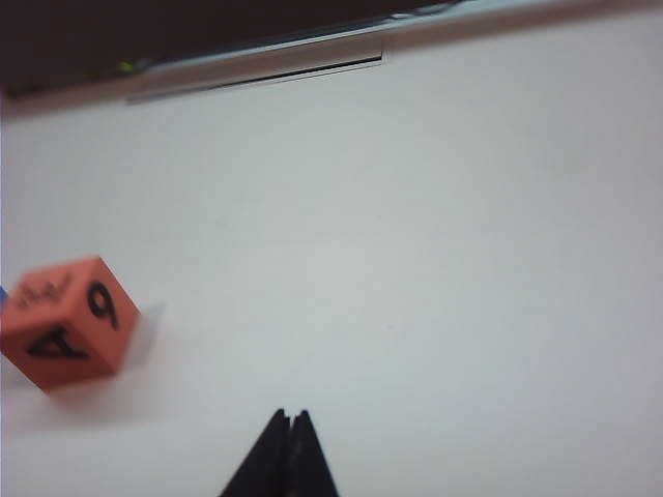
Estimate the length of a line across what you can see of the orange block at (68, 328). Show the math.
Physical size ~ 7.2 cm
Edge pixels: (54, 265), (81, 383)
Apparent size = sqrt((81 - 54)**2 + (383 - 265)**2) = 121 px
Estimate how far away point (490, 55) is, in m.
0.525
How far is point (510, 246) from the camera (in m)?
0.283
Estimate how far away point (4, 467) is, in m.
0.247
